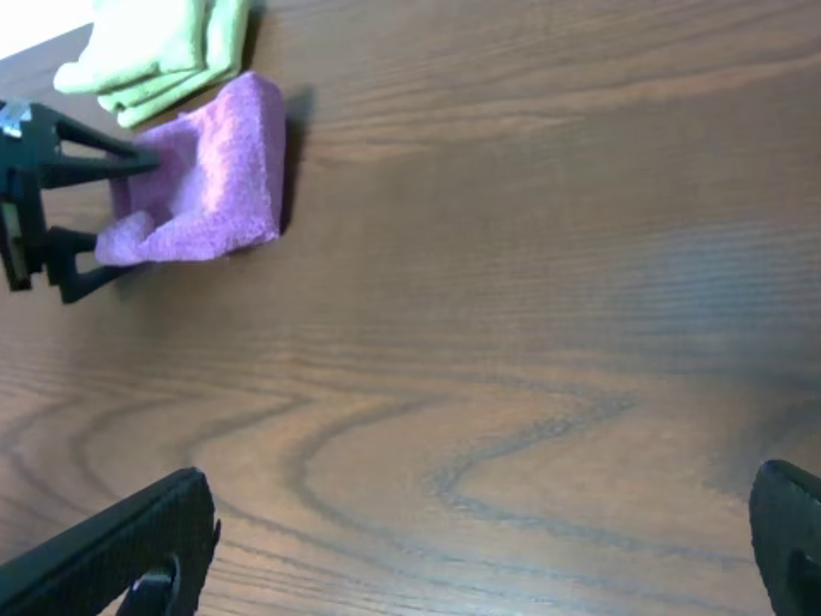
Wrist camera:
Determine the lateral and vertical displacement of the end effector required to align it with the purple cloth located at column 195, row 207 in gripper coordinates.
20.7 cm left, then 3.4 cm down
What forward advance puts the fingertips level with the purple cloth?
33.2 cm
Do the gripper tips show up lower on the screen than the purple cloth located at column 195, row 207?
yes
